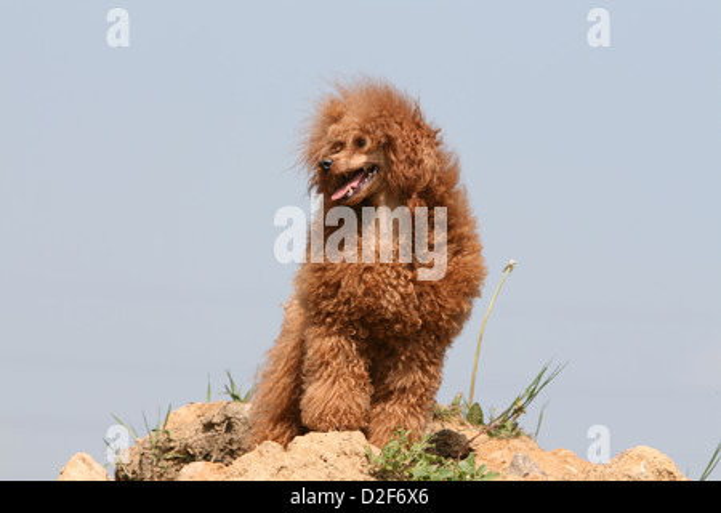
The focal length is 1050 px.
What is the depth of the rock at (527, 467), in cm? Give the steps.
Edges: (509, 461), (547, 477)
Physical span ≈ 23.9 cm
Apparent span = √((547 - 509)² + (477 - 461)²) = 41 px
Distance = focal length · physical span / apparent span = 1050 · 23.9 / 41 = 612.1 cm
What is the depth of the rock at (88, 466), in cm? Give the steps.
Edges: (57, 478), (112, 478)
Physical span ≈ 32.3 cm
Apparent span = 112 - 57 = 55 px
Distance = focal length · physical span / apparent span = 1050 · 32.3 / 55 = 616.6 cm
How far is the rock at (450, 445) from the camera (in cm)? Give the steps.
Edges: (429, 436), (471, 451)
Physical span ≈ 29.0 cm
Apparent span = √((471 - 429)² + (451 - 436)²) = 45 px
Distance = focal length · physical span / apparent span = 1050 · 29.0 / 45 = 676.7 cm
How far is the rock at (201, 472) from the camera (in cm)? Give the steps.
Edges: (179, 471), (226, 471)
Physical span ≈ 28.5 cm
Apparent span = 226 - 179 = 47 px
Distance = focal length · physical span / apparent span = 1050 · 28.5 / 47 = 636.7 cm
